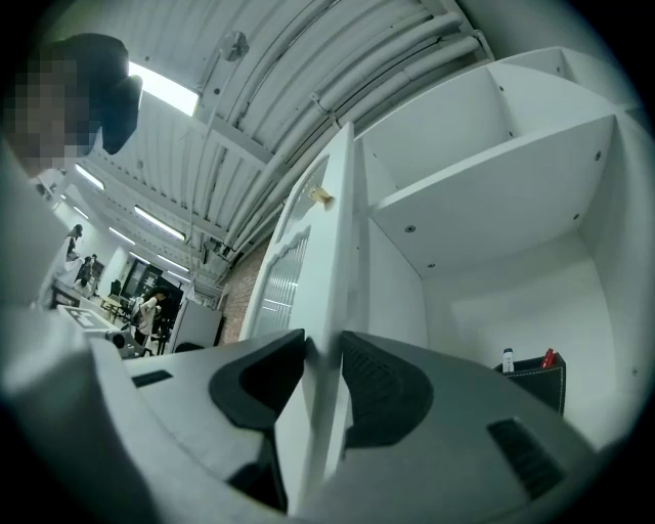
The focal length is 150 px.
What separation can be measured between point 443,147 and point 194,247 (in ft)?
16.12

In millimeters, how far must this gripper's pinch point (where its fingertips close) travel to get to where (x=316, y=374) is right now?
32

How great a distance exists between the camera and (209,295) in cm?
282.3

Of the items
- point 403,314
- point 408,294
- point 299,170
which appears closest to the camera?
point 403,314

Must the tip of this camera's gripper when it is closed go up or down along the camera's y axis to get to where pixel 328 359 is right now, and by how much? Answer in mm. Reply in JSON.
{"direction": "down", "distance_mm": 19}

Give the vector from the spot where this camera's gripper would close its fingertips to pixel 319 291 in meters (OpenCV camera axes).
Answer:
(0.002, -0.027, 0.016)

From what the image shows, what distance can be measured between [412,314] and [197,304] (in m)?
2.37

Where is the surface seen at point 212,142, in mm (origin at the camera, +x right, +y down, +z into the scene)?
(-1219, -1236, 1196)

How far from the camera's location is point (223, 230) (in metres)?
2.64

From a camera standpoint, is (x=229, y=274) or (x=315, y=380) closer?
(x=315, y=380)

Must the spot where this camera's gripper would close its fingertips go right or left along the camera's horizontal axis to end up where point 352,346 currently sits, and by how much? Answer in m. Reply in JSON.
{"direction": "right", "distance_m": 0.023}

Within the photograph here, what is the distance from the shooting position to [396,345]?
0.07 metres

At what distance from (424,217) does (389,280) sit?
0.10 meters

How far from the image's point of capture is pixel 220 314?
1.82 metres

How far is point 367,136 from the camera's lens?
0.34 m

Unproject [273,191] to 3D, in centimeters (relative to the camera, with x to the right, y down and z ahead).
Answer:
(-47.8, -60.3, 130.3)

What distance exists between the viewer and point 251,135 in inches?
45.67

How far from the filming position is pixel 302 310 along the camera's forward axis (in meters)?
0.13

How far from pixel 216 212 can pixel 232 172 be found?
1009mm

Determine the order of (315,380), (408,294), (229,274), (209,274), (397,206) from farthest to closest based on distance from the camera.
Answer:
(209,274) > (229,274) > (408,294) > (397,206) > (315,380)

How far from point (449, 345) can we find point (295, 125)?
1654mm

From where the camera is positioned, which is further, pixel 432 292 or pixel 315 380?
pixel 432 292

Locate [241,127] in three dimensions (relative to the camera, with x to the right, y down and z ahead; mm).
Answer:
(-805, -1234, 1087)

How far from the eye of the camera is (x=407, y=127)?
0.30 meters

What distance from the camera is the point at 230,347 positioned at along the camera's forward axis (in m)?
0.06

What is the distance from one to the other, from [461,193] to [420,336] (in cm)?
22.9

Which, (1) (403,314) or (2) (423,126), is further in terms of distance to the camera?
(2) (423,126)
